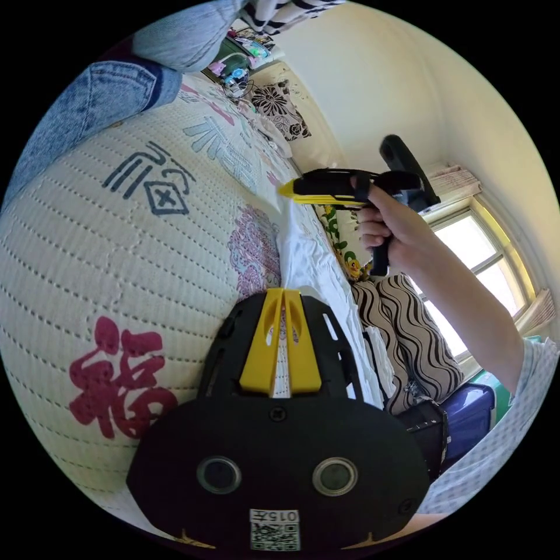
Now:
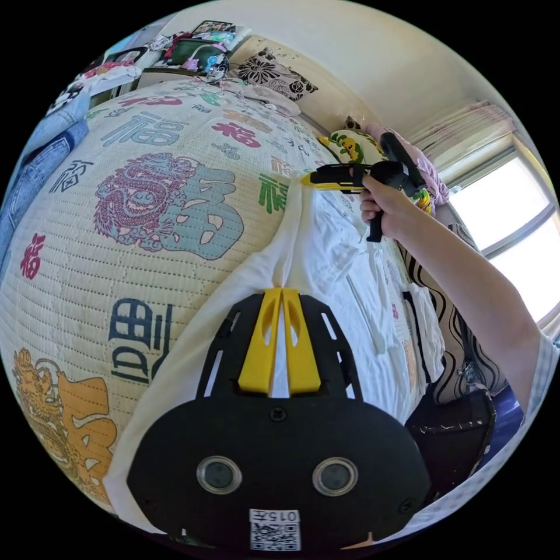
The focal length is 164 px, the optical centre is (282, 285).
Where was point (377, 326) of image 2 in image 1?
[365, 364]
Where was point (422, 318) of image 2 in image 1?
[377, 352]
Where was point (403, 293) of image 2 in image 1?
[363, 334]
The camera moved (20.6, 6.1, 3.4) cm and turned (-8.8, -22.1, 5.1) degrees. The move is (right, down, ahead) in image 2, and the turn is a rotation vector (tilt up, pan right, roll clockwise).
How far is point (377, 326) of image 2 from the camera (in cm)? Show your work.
Same point in image 1: (365, 364)
Lens distortion: too large to triangulate
Estimated depth ≈ 26.3 cm
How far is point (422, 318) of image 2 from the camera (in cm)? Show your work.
Same point in image 1: (377, 352)
Lens distortion: too large to triangulate
Estimated depth ≈ 43.6 cm
